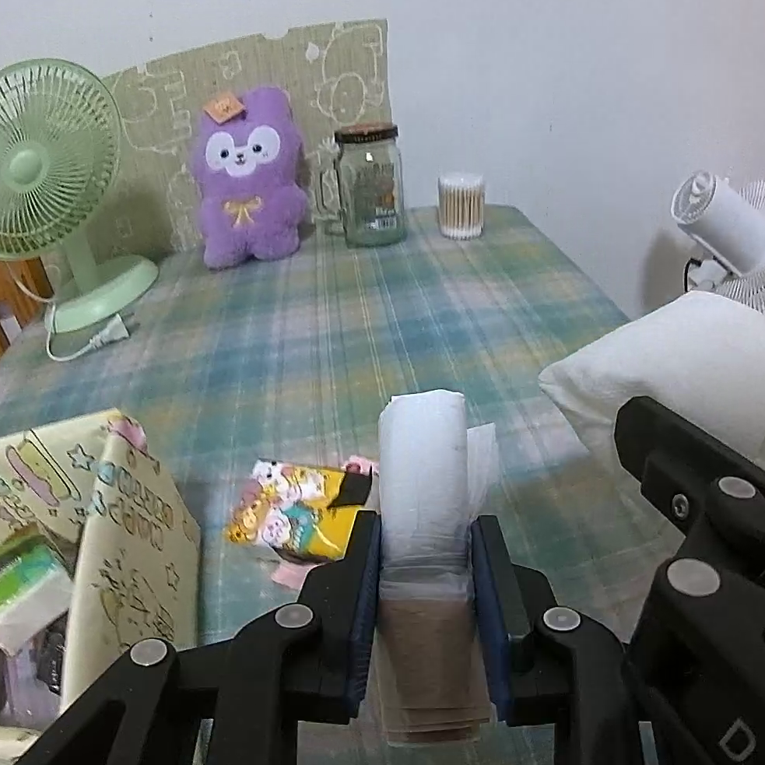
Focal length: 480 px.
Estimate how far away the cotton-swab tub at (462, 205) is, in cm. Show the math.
True size ≈ 5.7 cm
Edges: (437, 206), (485, 206)
Apparent size = 485 - 437 = 48 px
Distance = focal length * true size / apparent size = 480 * 5.7 / 48 = 57.0 cm
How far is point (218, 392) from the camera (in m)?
0.352
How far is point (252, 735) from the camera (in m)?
0.048
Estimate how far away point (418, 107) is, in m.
0.549
